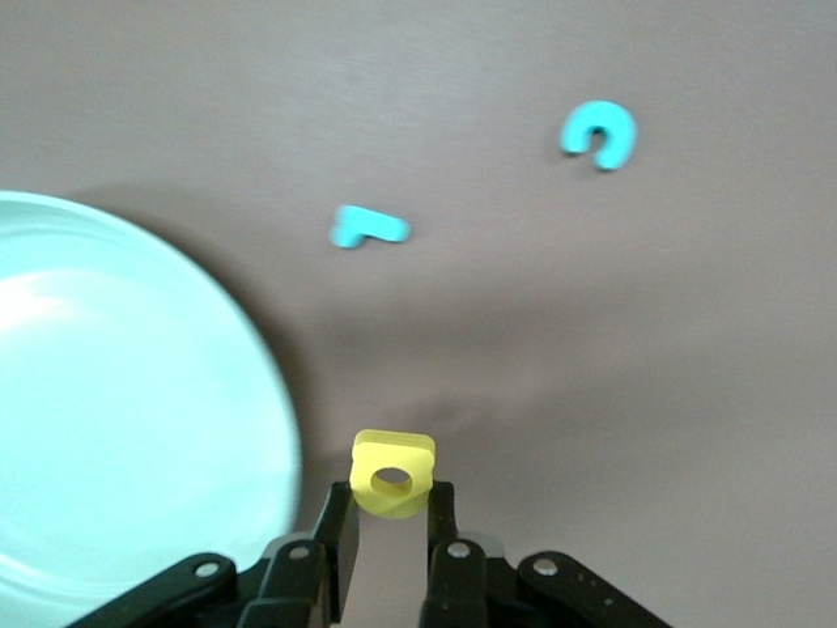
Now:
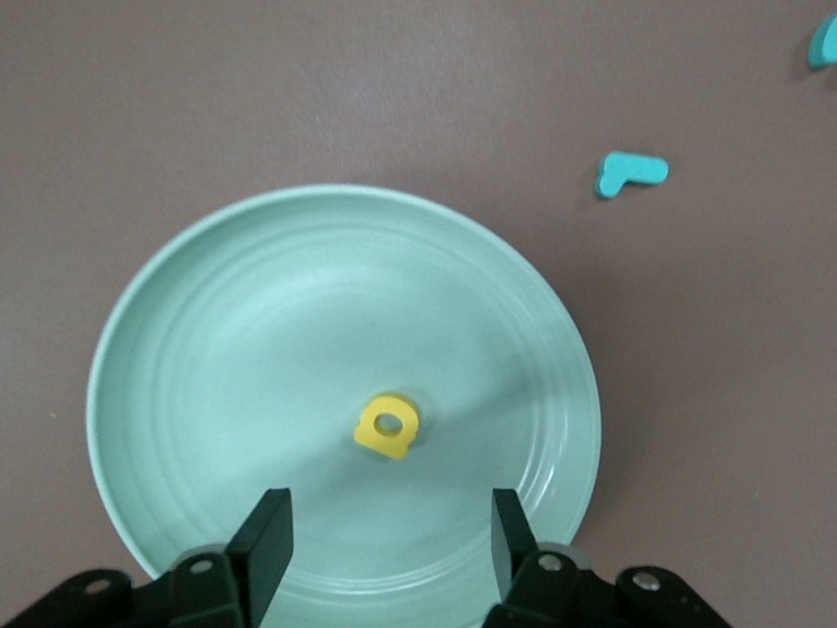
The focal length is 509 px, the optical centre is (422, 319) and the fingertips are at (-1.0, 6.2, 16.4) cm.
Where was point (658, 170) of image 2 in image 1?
[394, 229]
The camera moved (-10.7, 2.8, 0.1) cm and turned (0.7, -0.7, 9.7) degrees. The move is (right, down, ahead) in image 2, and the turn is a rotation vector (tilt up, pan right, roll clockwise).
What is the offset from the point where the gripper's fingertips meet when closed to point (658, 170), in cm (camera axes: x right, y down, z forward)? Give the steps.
Same point in image 1: (394, 229)
Lens distortion: small
With the camera's turn undone = (394, 229) rotated by (-0.7, 0.7, -9.7) degrees = (386, 241)
Shift in x = 386 - 658 = -272 px
Pixels from centre = 386 - 422 = -36 px
Depth = (focal length * move right - pixels from centre * move ahead) / shift = (509 * (-10.7) - (-36) * 0.1) / (-272) = (-5446.3 - (-3.6)) / (-272) = -5442.7 / (-272) = 20.0 cm
Right of the camera = (x - centre x) * depth / focal length = (658 - 422) * 20.0 / 509 = 9.3 cm
Down from the camera = (y - centre y) * depth / focal length = (170 - 319) * 20.0 / 509 = -5.9 cm
From the fingertips = (right, down, depth) - fingertips = (9.3, -5.9, 20.0) - (-1.0, 6.2, 16.4) = (10.3, -12.1, 3.6) cm
Would the fingertips close on that exact spot? no
